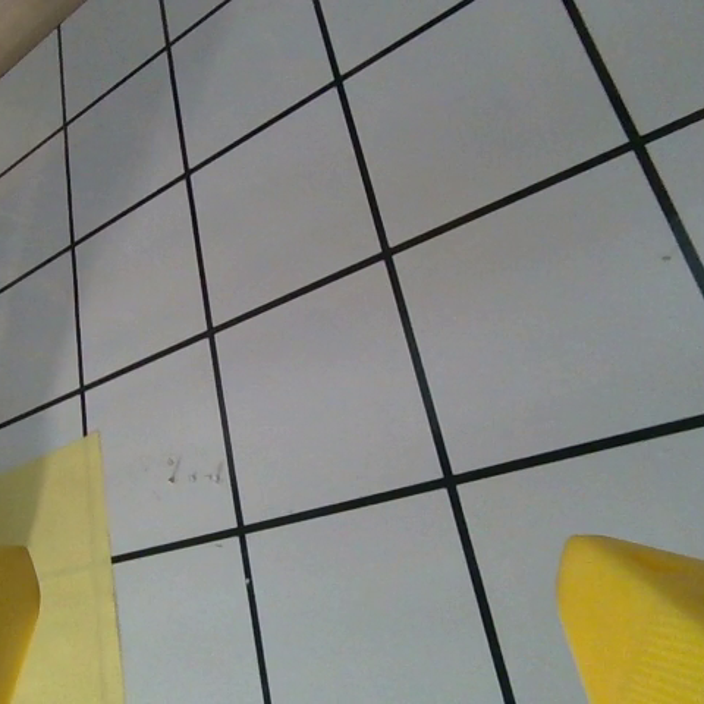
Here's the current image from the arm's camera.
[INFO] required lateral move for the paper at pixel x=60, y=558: left
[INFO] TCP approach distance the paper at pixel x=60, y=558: 17 centimetres
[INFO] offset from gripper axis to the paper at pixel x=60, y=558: left by 13 centimetres, down by 17 centimetres
